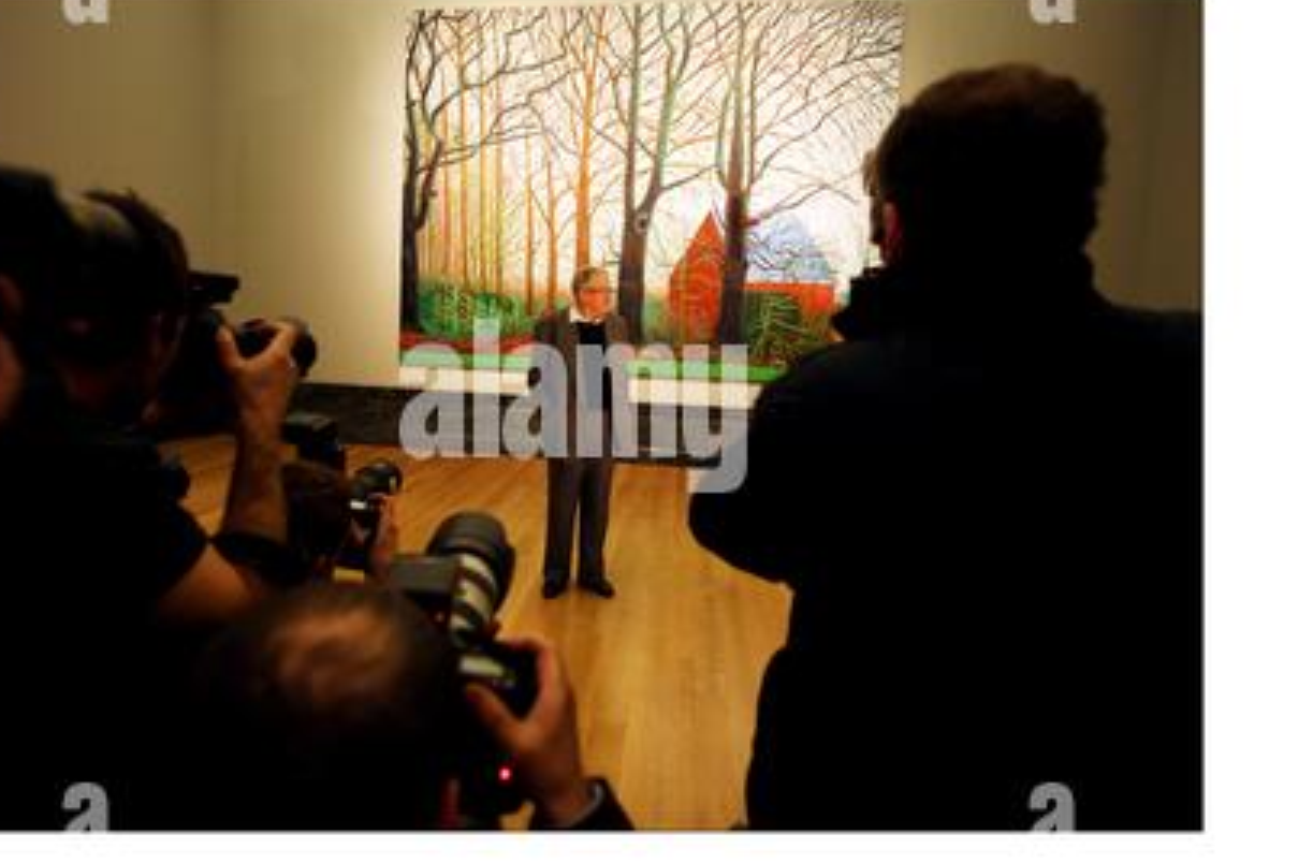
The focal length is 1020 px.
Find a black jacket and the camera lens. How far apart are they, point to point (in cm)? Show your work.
Black jacket: at (980, 568), depth ≈ 120.6 cm
Camera lens: at (475, 568), depth ≈ 122.8 cm
Difference across the image ≈ 60.2 cm
Depth difference = 122.8 − 120.6 = 2.2 cm
Straight-line distance = √(difference across the image² + depth difference²) = √(60.2² + 2.2²) = 60.2 cm
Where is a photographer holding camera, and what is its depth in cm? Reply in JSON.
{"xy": [88, 503], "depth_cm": 114.3}
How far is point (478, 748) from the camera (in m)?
1.041
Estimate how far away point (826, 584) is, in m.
1.271
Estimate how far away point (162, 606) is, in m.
1.166
